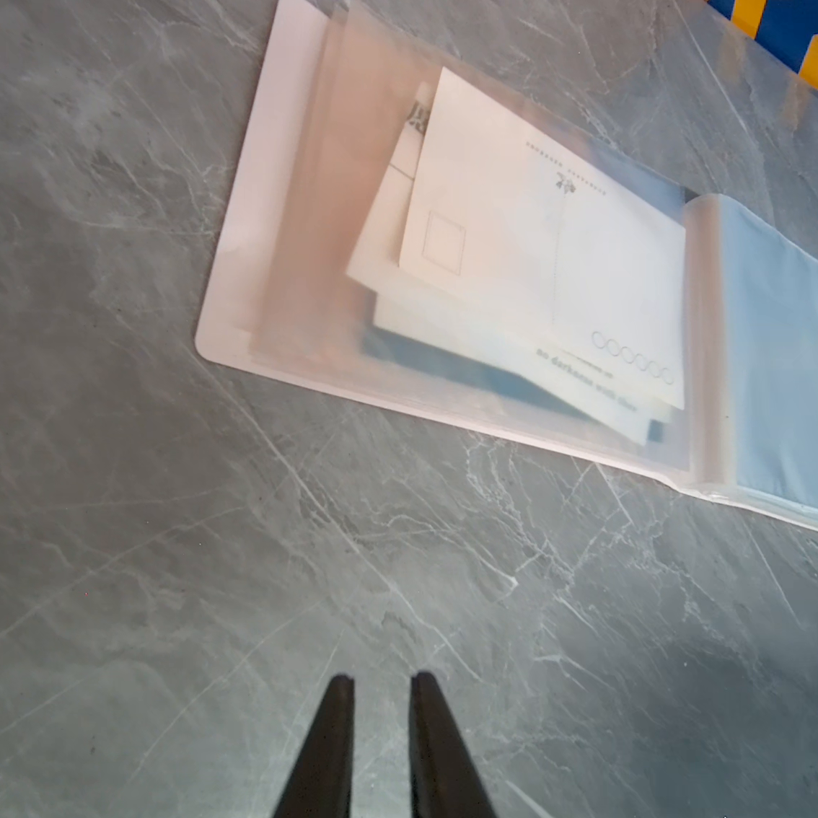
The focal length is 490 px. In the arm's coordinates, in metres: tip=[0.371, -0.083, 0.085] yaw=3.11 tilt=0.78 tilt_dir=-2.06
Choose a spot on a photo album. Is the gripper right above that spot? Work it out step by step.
Photo album: pixel (225, 330)
Going straight down, the gripper lands at: (301, 635)
Gap right in the image ~ -0.030 m
Gap up in the image ~ 0.093 m
Image right, in the arm's axes = (cos(yaw), sin(yaw)) = (cos(3.11), sin(3.11)) = (-1.000, 0.032)
Image up, in the arm's axes = (-sin(yaw), cos(yaw)) = (-0.032, -1.000)
Move = gap right * image right + gap up * image up = -0.030 * (-1.000, 0.032) + 0.093 * (-0.032, -1.000) = (0.027, -0.094) m
New position = tip + move = (0.371, -0.083) + (0.027, -0.094) = (0.398, -0.177) m
Length of the move = sqrt(0.027**2 + (-0.094)**2) = 0.098 m
Lined up (within 0.02 m)? 0.098 >= 0.02, so no
